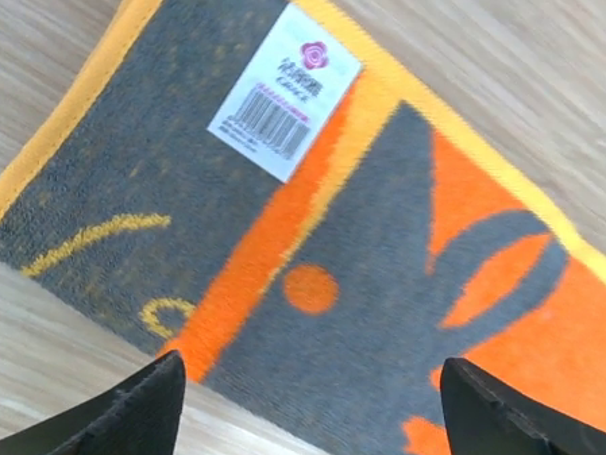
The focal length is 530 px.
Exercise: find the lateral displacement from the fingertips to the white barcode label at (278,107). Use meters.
0.013 m left

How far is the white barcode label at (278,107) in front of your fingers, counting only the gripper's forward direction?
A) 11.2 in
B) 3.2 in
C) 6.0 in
B

